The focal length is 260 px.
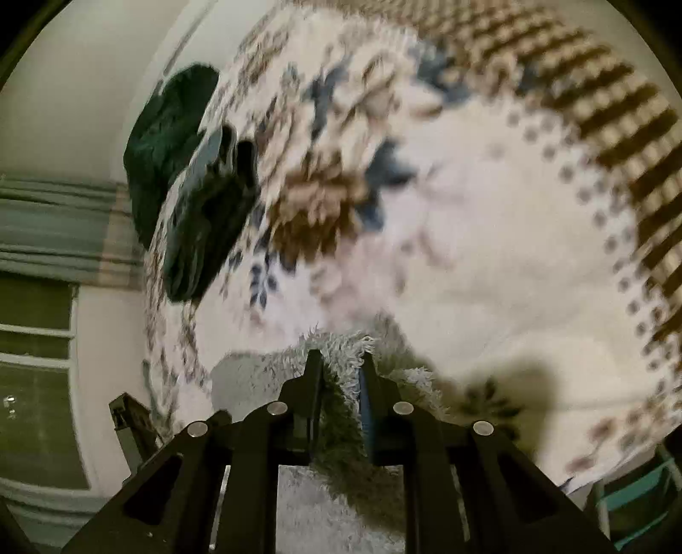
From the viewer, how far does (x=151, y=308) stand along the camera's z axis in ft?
4.03

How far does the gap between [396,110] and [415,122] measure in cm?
3.9

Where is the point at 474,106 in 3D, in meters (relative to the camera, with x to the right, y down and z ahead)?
(0.139, -0.193, 0.199)

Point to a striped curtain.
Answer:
(56, 230)

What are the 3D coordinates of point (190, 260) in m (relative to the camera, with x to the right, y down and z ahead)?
(-0.318, -0.063, 0.487)

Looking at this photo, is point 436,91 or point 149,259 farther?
point 149,259

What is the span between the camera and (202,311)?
1.982ft

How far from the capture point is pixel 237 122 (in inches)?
23.81

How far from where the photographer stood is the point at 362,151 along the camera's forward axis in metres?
0.29

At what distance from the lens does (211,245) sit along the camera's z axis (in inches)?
19.02

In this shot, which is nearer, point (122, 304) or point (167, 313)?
point (167, 313)

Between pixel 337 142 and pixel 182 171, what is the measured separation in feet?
3.88

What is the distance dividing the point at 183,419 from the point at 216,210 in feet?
2.55

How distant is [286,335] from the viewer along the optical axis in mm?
370

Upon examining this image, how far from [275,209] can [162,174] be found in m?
1.32

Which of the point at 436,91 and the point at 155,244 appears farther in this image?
the point at 155,244

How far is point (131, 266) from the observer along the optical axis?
168.7cm

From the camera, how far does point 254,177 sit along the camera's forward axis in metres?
0.46
